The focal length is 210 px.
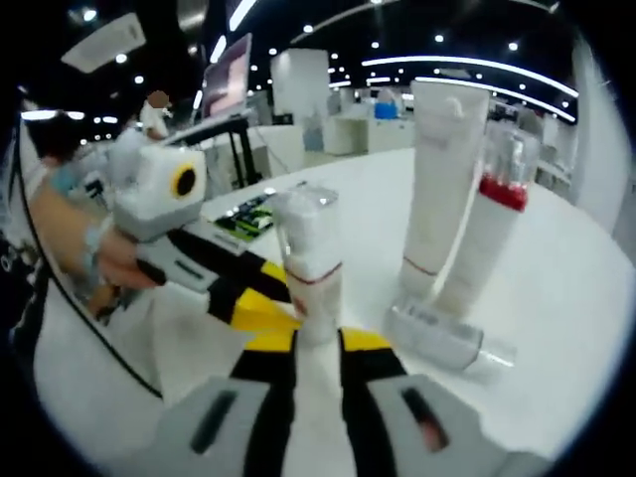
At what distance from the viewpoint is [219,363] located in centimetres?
14.1

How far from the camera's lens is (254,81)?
11.839ft

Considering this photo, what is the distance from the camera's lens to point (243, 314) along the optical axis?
122mm

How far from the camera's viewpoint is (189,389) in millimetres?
115

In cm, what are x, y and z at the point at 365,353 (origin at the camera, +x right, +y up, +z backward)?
(2.1, -5.1, -8.0)

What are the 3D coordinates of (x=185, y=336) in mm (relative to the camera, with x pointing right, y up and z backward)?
(-133, -99, -160)

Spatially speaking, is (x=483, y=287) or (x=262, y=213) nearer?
(x=483, y=287)

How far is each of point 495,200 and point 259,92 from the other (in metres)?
4.891

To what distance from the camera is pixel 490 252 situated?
10.4 cm

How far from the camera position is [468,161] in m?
0.105

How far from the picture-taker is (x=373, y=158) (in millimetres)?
616

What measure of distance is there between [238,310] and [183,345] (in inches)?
4.09

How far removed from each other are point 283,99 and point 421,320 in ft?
13.967

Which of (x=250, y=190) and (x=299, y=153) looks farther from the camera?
(x=299, y=153)

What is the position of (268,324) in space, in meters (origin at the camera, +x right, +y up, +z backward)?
(-0.033, -0.058, -0.128)

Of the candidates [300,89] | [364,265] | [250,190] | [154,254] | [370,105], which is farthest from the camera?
[300,89]

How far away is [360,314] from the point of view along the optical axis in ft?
0.584

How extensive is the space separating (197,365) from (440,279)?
0.259 meters

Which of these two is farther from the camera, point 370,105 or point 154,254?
point 370,105

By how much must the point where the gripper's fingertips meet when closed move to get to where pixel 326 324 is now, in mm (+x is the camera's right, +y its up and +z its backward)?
(-6, -6, -9)

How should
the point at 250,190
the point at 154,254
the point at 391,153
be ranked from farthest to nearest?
the point at 391,153, the point at 250,190, the point at 154,254

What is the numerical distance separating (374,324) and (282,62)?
4.475 metres

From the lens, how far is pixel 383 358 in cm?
7.6

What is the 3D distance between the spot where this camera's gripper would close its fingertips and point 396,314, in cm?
5.1

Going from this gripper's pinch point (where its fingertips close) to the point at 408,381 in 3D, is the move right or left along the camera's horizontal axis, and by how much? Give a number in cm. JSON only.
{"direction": "right", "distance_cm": 2.1}

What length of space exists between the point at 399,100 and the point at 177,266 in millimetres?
5360

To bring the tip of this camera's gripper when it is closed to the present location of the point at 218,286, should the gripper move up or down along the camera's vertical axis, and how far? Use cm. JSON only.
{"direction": "up", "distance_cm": 2.3}
